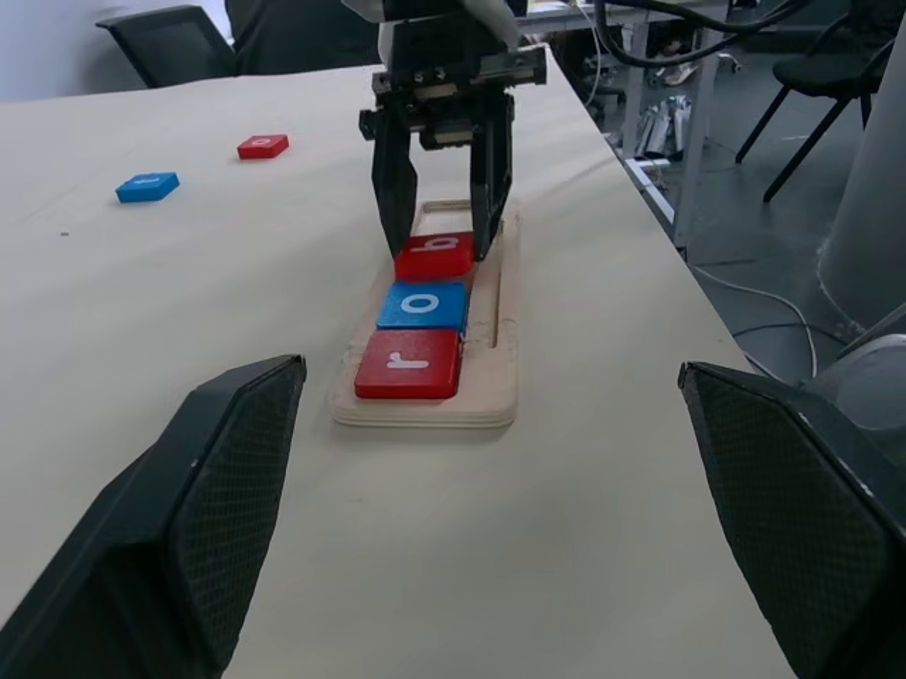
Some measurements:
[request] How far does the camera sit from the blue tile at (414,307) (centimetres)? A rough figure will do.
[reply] About 21 cm from the camera.
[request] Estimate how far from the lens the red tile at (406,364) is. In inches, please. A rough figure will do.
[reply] That's 7 in.
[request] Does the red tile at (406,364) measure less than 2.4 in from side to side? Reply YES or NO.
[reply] YES.
